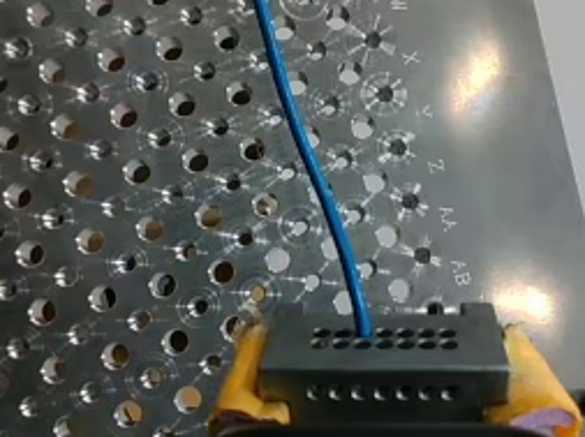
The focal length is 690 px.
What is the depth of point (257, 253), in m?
0.24
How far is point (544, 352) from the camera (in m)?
0.25
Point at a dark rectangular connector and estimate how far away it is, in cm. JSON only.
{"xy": [426, 373], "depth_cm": 11.2}
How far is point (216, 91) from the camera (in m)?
0.24
